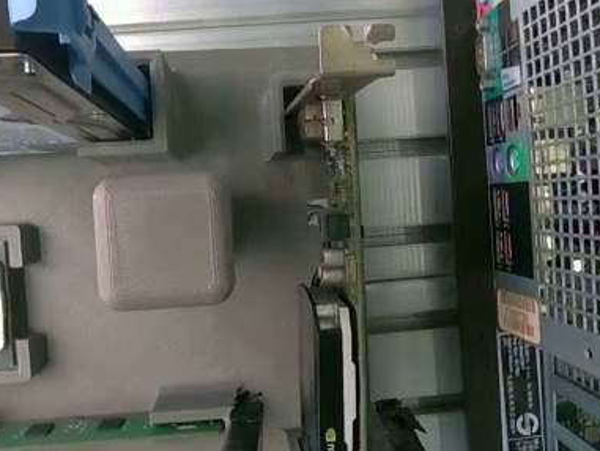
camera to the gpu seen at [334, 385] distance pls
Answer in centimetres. approx. 19.9 centimetres
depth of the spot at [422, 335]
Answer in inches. approx. 11.2 inches
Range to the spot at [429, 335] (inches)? approx. 11.2 inches
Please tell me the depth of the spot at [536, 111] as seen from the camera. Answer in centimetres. approx. 22.2 centimetres
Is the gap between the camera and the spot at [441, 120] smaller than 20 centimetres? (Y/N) N
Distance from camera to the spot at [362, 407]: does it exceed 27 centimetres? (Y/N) N
